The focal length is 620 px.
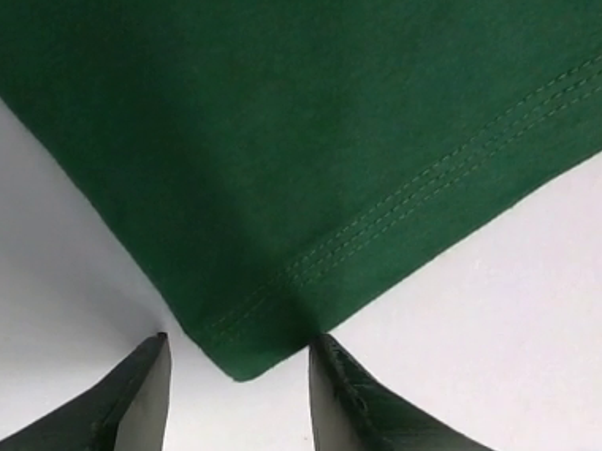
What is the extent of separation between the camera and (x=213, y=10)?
0.360 feet

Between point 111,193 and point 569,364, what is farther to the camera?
point 569,364

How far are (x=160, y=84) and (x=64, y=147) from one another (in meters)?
0.022

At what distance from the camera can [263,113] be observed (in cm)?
12.2

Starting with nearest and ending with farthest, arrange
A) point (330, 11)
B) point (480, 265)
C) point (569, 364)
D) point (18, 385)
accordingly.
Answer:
1. point (330, 11)
2. point (18, 385)
3. point (480, 265)
4. point (569, 364)

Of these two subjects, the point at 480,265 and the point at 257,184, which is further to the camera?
the point at 480,265

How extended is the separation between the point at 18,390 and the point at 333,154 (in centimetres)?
9.3

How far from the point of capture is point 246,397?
16.5cm

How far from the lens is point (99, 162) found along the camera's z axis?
0.117 meters

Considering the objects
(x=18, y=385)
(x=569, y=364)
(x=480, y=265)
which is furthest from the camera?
(x=569, y=364)

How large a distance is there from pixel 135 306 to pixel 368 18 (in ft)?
0.256

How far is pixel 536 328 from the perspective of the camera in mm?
182

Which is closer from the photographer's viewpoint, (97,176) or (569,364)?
(97,176)

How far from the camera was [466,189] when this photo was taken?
145 mm

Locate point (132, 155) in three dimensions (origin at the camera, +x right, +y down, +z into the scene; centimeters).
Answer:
(-3.3, -1.3, 11.9)

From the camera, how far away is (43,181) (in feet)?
0.383

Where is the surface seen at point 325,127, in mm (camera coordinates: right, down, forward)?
(5, -20, 128)

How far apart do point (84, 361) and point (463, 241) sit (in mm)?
97

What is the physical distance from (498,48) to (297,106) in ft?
0.137

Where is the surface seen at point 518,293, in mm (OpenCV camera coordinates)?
(59, 19, 172)

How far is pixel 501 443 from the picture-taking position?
0.211 metres

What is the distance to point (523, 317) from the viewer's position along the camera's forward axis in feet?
0.584
